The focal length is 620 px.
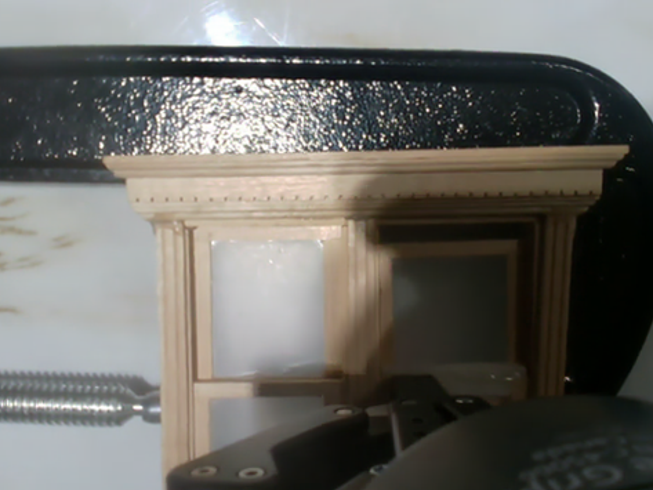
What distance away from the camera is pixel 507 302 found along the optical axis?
0.22 metres

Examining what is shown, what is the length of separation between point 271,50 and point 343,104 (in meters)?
0.03

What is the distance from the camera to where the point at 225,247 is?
0.710 ft

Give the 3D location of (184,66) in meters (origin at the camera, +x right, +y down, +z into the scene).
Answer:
(-0.048, -0.059, 0.208)

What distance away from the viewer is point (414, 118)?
0.698ft

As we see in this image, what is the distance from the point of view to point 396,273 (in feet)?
0.71

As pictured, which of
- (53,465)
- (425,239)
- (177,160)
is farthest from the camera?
(53,465)

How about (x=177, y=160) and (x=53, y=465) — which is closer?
(x=177, y=160)

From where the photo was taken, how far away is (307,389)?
0.22 m

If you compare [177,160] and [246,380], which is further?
[246,380]

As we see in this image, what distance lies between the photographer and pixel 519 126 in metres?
0.21

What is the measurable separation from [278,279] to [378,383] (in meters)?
0.05

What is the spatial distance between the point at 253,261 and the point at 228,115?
0.167 feet

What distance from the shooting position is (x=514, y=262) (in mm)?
215

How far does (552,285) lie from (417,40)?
0.10m

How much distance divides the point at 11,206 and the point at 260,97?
10.0 cm

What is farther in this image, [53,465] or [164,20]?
[53,465]

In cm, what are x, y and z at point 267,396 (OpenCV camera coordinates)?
(-2.1, 5.3, 21.6)

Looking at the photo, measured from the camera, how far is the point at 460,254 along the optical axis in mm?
215

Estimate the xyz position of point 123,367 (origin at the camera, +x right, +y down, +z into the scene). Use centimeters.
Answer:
(-7.7, 4.7, 23.5)

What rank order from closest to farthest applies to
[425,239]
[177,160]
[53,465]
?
[177,160] → [425,239] → [53,465]

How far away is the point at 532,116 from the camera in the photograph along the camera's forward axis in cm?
21.4

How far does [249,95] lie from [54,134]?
68 millimetres
